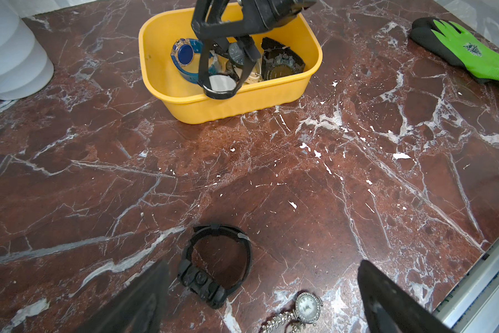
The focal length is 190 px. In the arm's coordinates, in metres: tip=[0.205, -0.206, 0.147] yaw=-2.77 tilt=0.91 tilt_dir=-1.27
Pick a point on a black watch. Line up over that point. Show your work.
Black watch: pixel (215, 265)
Going straight down, the gripper lands at: (254, 264)
Error right in the image ≈ -0.045 m
Error up in the image ≈ -0.002 m
Image right, in the arm's axes = (cos(yaw), sin(yaw)) = (cos(-2.77), sin(-2.77)) = (-0.932, -0.363)
Image up, in the arm's axes = (-sin(yaw), cos(yaw)) = (0.363, -0.932)
Move = error right * image right + error up * image up = -0.045 * (-0.932, -0.363) + (-0.002) * (0.363, -0.932) = (0.041, 0.018) m
New position = tip + move = (0.205, -0.206) + (0.041, 0.018) = (0.246, -0.188) m
Distance to move = sqrt(0.041^2 + 0.018^2) = 0.045 m
Lined up to begin with (within 0.02 m)? 0.045 >= 0.02, so no
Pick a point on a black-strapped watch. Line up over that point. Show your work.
Black-strapped watch: pixel (221, 83)
Going straight down, the gripper lands at: (254, 264)
Error right in the image ≈ -0.047 m
Error up in the image ≈ 0.180 m
Image right, in the arm's axes = (cos(yaw), sin(yaw)) = (cos(-2.77), sin(-2.77)) = (-0.932, -0.363)
Image up, in the arm's axes = (-sin(yaw), cos(yaw)) = (0.363, -0.932)
Move = error right * image right + error up * image up = -0.047 * (-0.932, -0.363) + 0.180 * (0.363, -0.932) = (0.109, -0.151) m
New position = tip + move = (0.205, -0.206) + (0.109, -0.151) = (0.314, -0.357) m
Distance to move = sqrt(0.109^2 + (-0.151)^2) = 0.186 m
Lined up to begin with (within 0.02 m)? 0.186 >= 0.02, so no
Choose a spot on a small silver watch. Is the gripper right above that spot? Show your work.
Small silver watch: pixel (308, 307)
Going straight down, the gripper lands at: (254, 264)
Error right in the image ≈ 0.059 m
Error up in the image ≈ -0.039 m
Image right, in the arm's axes = (cos(yaw), sin(yaw)) = (cos(-2.77), sin(-2.77)) = (-0.932, -0.363)
Image up, in the arm's axes = (-sin(yaw), cos(yaw)) = (0.363, -0.932)
Move = error right * image right + error up * image up = 0.059 * (-0.932, -0.363) + (-0.039) * (0.363, -0.932) = (-0.069, 0.015) m
New position = tip + move = (0.205, -0.206) + (-0.069, 0.015) = (0.136, -0.191) m
Distance to move = sqrt((-0.069)^2 + 0.015^2) = 0.071 m
Lined up (within 0.02 m)? 0.071 >= 0.02, so no
